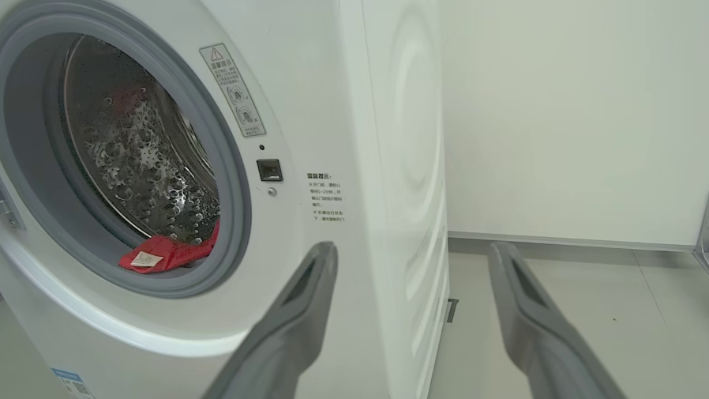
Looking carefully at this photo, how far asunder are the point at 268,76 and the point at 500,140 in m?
0.670

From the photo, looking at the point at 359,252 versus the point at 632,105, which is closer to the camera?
the point at 359,252

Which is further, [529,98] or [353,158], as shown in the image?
[529,98]

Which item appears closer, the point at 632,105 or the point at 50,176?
the point at 50,176

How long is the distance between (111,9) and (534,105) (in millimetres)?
736

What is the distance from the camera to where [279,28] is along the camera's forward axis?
0.307m

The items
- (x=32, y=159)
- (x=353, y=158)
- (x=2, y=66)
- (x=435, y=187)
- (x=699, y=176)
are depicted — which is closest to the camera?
(x=353, y=158)

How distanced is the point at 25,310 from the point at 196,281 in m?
0.319

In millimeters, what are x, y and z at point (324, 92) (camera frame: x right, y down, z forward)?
(-24, -79, 309)

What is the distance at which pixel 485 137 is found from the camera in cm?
87.4

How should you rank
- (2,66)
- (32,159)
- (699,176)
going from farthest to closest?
(699,176)
(32,159)
(2,66)

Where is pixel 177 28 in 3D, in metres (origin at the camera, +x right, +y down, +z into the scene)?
(-0.143, -0.137, 0.345)

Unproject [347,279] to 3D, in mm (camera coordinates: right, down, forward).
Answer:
(-9, 75, 360)

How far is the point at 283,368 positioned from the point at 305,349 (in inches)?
0.49

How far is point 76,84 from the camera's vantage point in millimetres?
518

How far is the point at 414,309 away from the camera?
49.7 centimetres

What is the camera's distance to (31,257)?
54.2 cm

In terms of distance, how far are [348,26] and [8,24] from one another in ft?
1.091

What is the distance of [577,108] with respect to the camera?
2.568ft

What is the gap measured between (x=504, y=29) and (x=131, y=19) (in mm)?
671

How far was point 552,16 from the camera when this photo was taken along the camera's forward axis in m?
0.747

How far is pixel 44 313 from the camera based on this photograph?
559mm

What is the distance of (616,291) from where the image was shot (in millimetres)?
792
